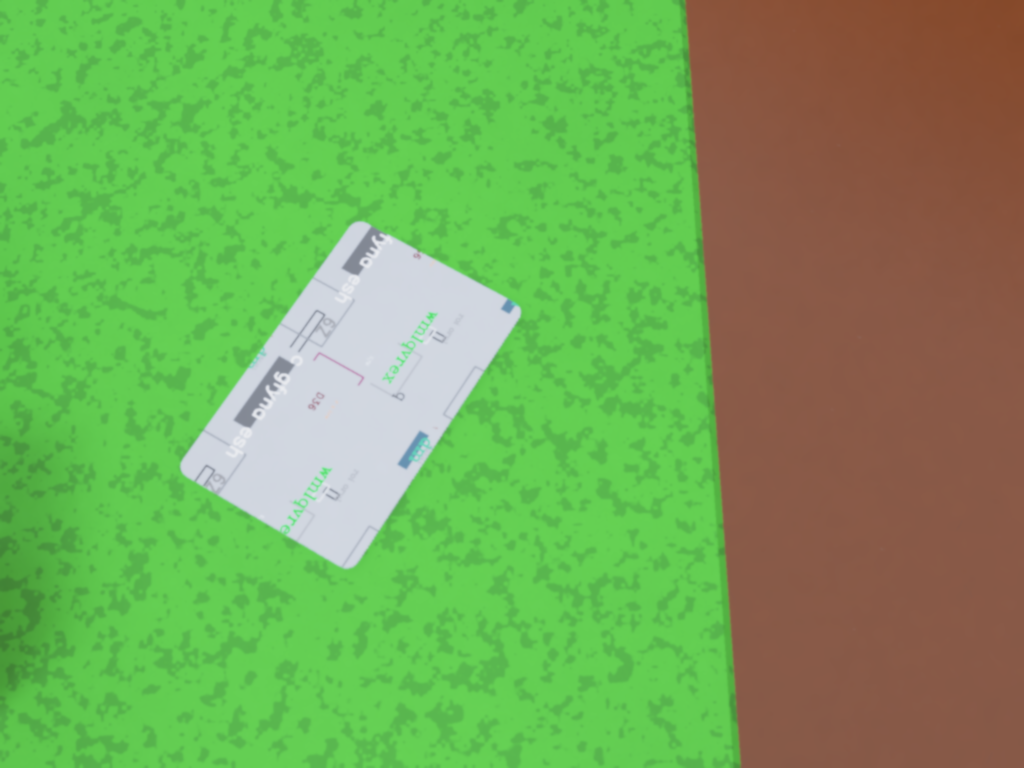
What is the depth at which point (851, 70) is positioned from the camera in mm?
1471

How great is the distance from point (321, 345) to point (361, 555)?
6.0 centimetres

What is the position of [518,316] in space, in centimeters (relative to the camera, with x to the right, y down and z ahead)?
(0.2, -1.8, 47.8)

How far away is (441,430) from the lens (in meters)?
0.465

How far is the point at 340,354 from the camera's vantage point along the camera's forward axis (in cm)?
47.4

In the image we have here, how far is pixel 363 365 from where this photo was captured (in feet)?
1.551

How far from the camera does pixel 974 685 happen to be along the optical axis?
1.266 metres

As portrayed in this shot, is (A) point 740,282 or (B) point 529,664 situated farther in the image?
(A) point 740,282

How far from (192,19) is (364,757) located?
222mm

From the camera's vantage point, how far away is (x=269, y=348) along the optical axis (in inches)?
18.70

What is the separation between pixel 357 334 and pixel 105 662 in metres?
0.107

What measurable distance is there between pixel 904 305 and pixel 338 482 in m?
0.993

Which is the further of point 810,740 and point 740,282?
point 740,282

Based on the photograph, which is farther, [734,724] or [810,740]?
[810,740]

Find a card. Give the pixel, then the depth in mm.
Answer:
(351,393), 470 mm

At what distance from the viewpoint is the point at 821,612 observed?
4.226ft

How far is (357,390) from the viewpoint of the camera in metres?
0.470

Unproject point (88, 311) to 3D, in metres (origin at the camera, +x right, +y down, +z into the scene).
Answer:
(-0.114, -0.020, 0.481)
